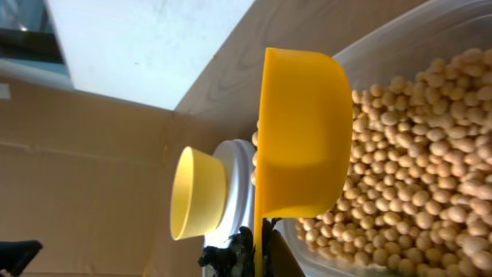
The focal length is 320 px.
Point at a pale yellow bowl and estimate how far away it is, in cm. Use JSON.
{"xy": [199, 184], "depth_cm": 36.0}
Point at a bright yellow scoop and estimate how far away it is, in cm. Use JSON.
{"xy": [305, 103], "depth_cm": 9.5}
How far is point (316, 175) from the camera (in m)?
0.094
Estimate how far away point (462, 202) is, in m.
0.121
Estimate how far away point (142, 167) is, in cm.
114.6
